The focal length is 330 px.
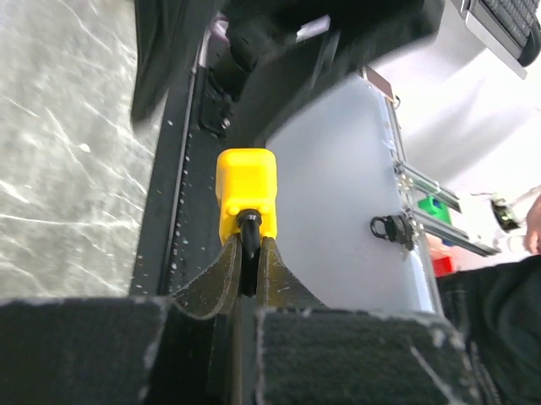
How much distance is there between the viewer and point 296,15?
0.618ft

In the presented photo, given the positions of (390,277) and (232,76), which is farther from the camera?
(390,277)

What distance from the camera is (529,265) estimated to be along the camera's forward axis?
0.78 m

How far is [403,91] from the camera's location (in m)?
1.02

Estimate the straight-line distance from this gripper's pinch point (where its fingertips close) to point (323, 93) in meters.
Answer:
0.08

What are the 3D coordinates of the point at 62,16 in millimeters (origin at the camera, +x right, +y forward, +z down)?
(-248, 394, -227)

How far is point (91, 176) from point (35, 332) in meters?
0.35

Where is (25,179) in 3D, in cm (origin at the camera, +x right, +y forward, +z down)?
(-22.8, 30.6, -2.4)

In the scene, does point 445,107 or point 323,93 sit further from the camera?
point 445,107

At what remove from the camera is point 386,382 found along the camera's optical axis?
0.03m

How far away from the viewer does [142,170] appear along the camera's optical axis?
382mm

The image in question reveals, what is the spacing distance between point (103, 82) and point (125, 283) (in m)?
0.24

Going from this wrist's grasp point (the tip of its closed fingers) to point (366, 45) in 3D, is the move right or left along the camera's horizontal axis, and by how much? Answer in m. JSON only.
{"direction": "right", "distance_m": 0.050}

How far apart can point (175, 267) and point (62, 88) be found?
23.4cm

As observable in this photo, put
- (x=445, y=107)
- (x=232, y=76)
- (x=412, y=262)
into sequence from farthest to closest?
(x=445, y=107), (x=412, y=262), (x=232, y=76)

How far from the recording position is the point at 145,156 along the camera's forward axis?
0.39 meters

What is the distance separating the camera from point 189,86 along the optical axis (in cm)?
48.3

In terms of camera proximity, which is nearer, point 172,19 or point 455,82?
point 172,19

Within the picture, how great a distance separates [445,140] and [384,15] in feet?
4.24

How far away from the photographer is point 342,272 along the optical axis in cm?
52.5

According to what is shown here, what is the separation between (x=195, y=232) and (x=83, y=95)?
20.1cm

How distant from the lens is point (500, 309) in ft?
2.49

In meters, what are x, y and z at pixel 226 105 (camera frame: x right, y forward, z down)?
(-0.063, 0.493, -0.147)

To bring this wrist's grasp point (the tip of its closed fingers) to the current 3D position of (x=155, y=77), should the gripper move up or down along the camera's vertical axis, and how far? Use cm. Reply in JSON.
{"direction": "up", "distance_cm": 7.0}

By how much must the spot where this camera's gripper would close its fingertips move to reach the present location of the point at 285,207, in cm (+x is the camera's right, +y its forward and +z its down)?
(3.0, 35.0, -1.3)

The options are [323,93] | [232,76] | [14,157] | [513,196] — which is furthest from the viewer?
[513,196]

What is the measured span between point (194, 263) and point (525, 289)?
2.516 feet
